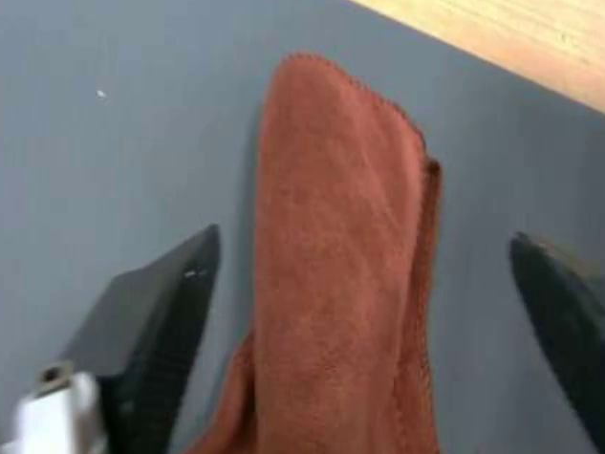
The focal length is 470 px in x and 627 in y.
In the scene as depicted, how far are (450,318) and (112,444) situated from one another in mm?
184

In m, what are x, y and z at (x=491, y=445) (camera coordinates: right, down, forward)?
(0.084, 0.073, 0.201)

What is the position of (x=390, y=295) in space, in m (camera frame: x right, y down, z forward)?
(0.037, 0.022, 0.192)

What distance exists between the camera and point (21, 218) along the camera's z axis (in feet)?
0.759

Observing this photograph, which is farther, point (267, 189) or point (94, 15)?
point (94, 15)

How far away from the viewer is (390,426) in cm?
18.1

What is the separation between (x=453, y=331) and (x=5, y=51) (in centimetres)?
27.8

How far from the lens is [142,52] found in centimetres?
29.0

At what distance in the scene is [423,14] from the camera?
1.111 ft

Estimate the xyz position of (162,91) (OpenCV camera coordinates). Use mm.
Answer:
(-81, -59, 277)

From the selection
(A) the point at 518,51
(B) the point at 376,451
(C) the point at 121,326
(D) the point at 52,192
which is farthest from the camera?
(A) the point at 518,51

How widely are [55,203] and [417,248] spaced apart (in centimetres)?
18.1

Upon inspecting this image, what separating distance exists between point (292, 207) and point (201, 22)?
15.9cm

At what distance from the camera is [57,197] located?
23.8 centimetres

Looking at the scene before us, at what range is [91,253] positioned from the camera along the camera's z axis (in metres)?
0.225

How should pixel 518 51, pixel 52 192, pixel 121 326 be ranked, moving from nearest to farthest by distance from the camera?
pixel 121 326, pixel 52 192, pixel 518 51

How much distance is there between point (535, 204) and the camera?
0.264 meters

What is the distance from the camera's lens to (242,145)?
0.866 ft

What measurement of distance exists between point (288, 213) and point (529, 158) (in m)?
0.172

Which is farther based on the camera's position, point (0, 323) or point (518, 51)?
point (518, 51)

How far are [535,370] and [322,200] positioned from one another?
123 millimetres

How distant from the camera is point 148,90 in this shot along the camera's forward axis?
0.276 meters
